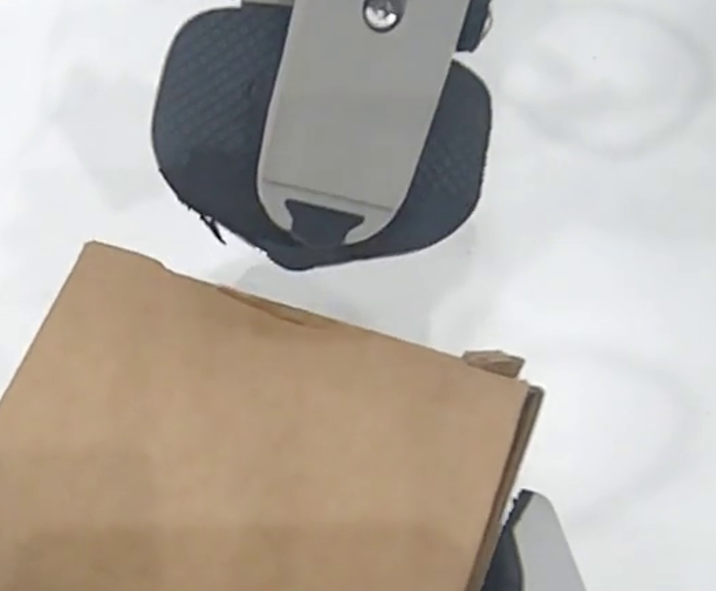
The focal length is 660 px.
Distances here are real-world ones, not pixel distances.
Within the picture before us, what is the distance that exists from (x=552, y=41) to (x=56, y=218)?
0.18m

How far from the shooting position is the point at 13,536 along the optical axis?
87 millimetres

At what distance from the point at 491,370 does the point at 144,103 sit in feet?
0.59

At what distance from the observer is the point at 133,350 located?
0.11m

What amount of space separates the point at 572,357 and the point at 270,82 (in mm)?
131

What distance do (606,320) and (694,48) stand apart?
4.65 inches

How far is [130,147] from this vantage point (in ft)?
0.78

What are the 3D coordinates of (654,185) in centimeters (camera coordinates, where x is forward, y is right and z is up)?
(24.7, 9.1, 3.2)

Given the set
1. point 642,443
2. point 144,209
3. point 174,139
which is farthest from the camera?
point 144,209

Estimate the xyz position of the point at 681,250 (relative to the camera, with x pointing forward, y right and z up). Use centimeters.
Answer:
(23.5, 9.6, 1.2)

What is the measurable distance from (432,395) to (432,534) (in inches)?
0.89

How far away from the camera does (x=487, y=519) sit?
0.337ft

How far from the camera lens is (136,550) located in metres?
0.09

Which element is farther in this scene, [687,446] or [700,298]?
[700,298]

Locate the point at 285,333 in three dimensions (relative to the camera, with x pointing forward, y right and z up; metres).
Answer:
(0.113, -0.012, -0.006)

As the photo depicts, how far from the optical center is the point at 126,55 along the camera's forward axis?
258 mm

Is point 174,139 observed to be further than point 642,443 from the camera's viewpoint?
No

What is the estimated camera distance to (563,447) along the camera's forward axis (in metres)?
0.20

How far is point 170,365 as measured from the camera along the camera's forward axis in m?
0.11

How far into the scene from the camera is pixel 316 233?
0.11 meters

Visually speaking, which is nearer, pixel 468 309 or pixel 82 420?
pixel 82 420

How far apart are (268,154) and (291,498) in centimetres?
5.1

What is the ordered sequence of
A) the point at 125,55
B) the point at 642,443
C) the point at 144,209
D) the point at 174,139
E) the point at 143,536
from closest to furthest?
the point at 143,536, the point at 174,139, the point at 642,443, the point at 144,209, the point at 125,55
